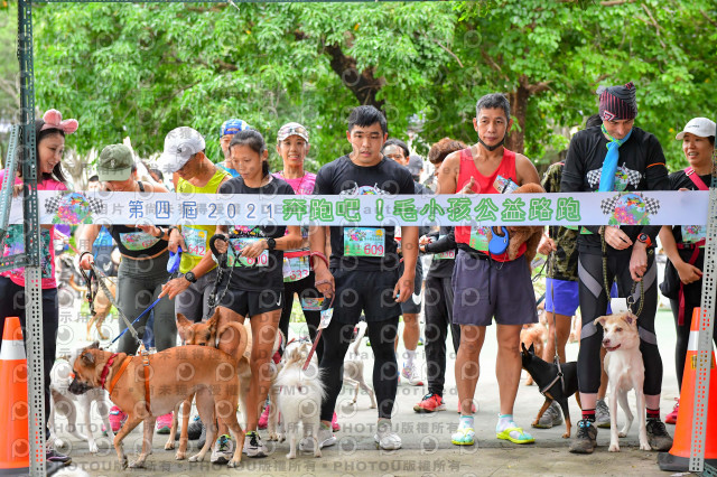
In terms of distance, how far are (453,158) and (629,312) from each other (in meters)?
1.52

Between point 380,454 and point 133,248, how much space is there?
7.58 ft

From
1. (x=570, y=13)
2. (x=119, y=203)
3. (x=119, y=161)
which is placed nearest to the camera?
(x=119, y=203)

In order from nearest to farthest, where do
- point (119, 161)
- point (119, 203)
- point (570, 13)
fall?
point (119, 203) → point (119, 161) → point (570, 13)

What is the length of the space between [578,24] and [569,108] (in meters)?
2.38

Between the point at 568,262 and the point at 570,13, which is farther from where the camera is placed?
the point at 570,13

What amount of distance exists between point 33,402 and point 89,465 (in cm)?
106

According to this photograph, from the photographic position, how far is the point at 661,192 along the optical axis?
352 inches

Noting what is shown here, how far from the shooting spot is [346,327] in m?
10.1

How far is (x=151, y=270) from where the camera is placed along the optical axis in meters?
11.0

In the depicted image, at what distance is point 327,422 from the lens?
1037 centimetres

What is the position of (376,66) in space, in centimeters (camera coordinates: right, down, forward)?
(28, -265, 2511)

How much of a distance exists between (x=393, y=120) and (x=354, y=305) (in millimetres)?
17035

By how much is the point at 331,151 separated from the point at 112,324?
7.36 metres

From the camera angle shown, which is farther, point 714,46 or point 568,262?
point 714,46

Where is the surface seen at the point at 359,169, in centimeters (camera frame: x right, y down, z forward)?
(0, -43, 1008)

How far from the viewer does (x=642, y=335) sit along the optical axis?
32.9ft

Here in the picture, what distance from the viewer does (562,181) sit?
10.1 metres

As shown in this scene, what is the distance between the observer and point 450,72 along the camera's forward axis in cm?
2694

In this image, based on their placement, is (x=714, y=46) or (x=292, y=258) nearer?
(x=292, y=258)

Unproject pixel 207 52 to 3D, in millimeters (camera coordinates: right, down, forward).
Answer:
(-2368, -2932, 25656)

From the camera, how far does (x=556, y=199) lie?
9.03 m

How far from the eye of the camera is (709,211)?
340 inches
